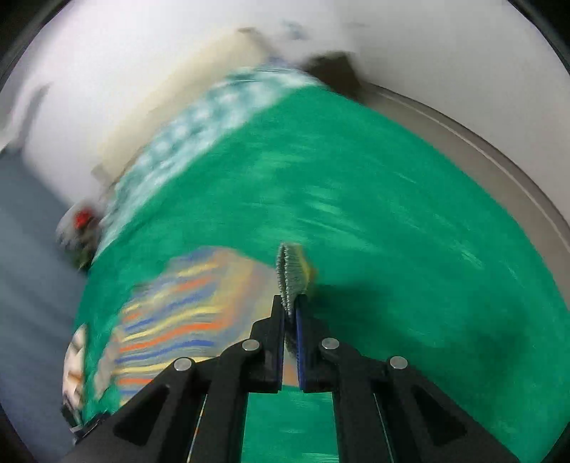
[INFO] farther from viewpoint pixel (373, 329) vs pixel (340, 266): Pixel (340, 266)
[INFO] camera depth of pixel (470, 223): 16.7 centimeters
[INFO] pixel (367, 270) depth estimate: 21.2 centimeters
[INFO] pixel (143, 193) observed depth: 110.0 centimeters
